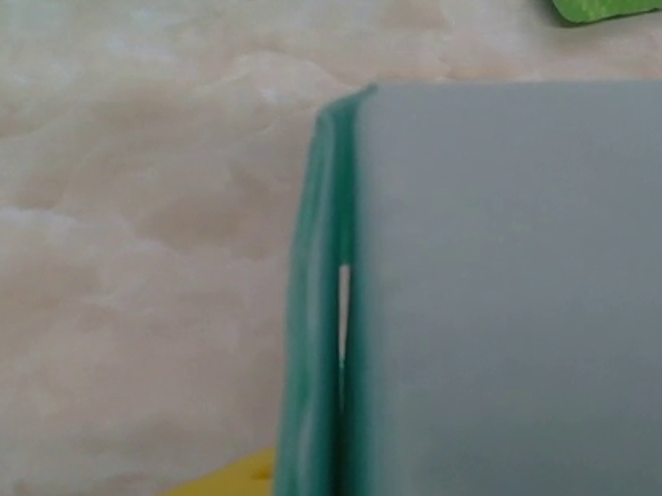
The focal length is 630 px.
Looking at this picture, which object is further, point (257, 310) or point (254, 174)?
point (254, 174)

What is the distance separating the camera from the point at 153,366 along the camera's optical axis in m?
0.143

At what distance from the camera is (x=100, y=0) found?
209mm

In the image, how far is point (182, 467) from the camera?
13.2 centimetres

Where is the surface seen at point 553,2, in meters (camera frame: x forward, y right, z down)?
(0.199, 0.071, -0.079)

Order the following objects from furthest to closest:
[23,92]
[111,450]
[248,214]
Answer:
[23,92] → [248,214] → [111,450]

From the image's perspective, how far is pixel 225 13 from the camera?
0.207 m

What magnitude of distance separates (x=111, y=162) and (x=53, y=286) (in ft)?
0.128

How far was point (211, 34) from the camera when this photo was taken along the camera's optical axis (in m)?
0.201

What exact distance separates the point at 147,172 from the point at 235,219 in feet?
0.096

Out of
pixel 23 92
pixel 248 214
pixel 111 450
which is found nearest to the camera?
pixel 111 450

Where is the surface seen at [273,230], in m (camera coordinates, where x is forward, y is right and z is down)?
(0.163, -0.015, -0.005)

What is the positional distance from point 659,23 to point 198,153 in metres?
0.160

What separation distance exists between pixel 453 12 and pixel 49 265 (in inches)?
5.86

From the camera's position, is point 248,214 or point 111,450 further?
point 248,214

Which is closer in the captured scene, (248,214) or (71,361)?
(71,361)

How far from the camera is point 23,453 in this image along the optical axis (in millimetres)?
132

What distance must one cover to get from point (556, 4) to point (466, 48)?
1.27 inches

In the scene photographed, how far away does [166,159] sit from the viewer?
0.174 m

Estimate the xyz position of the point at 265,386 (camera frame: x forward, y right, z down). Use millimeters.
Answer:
(141, -14, 31)

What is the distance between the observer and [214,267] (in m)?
0.157

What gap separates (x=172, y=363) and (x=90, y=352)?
19 millimetres

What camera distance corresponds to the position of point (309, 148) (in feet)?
0.556
